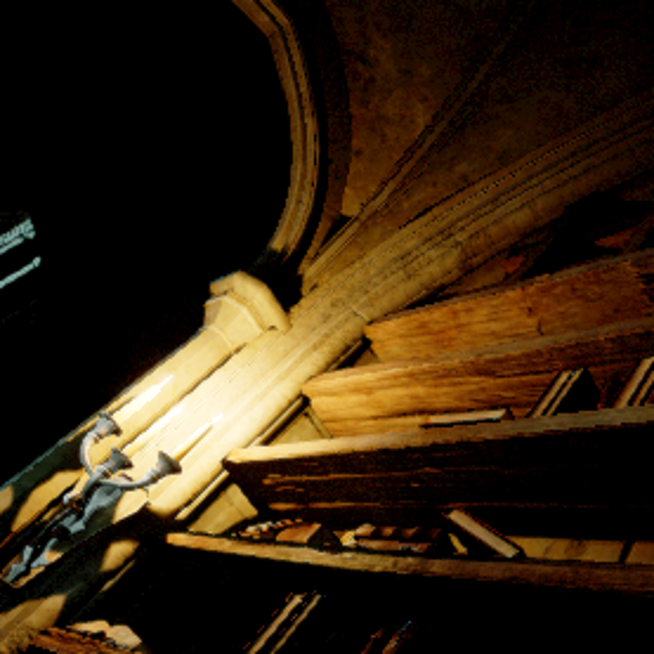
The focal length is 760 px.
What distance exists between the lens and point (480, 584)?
69.0 inches

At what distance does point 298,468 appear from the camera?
321 centimetres

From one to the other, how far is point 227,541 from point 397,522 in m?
0.68

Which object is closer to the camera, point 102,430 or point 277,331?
point 102,430

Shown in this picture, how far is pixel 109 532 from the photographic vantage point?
332 centimetres

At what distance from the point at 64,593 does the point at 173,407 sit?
1.01 metres

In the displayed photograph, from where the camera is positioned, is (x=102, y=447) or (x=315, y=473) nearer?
(x=315, y=473)

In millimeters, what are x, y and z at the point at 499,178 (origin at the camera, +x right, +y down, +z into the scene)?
(1056, -870, 4577)

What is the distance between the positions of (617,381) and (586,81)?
2.81 metres

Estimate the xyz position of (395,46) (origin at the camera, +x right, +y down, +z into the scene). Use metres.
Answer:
(0.48, -1.78, 5.16)

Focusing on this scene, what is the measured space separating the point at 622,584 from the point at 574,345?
1280 mm

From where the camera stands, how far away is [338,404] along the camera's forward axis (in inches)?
152

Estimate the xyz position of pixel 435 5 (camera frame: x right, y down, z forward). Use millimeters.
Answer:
(737, -2022, 5104)

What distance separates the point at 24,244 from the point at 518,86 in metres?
27.1

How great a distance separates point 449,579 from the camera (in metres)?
1.83

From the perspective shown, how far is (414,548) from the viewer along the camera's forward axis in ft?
6.87

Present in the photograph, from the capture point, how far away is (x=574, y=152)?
4.44 m

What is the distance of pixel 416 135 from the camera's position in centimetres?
503

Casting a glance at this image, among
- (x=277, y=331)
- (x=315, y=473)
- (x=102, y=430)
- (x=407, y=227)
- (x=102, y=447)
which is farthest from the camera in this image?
(x=407, y=227)

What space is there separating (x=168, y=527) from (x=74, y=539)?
0.37 metres

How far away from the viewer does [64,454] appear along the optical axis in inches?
140

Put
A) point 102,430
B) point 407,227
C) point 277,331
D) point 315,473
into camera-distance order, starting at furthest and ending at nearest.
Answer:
point 407,227 > point 277,331 > point 102,430 > point 315,473
